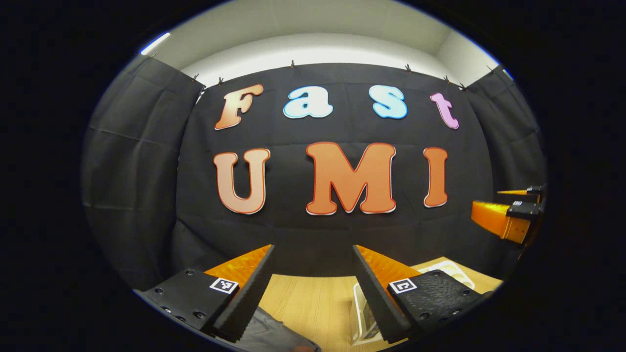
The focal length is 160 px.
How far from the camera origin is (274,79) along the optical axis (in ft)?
2.310

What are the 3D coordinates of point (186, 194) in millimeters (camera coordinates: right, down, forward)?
(-754, 95, 716)

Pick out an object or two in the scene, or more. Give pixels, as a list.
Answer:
- table (303, 303)
- bag (271, 332)

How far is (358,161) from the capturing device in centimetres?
64.1

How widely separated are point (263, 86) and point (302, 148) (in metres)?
0.497

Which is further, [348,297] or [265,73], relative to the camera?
[265,73]

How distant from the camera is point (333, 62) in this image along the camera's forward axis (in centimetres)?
68.2

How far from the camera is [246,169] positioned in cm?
69.5

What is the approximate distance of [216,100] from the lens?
0.715m

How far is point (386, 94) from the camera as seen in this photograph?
0.625 metres

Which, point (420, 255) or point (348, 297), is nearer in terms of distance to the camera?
point (348, 297)

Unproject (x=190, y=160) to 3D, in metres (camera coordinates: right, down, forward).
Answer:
(-0.722, -0.137, 0.722)

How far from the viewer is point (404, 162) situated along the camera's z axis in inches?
24.04

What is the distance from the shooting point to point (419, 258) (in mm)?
601

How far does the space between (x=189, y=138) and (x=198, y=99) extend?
36.5cm

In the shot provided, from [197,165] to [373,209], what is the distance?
95.0cm

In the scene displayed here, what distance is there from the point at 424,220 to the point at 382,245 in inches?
10.22
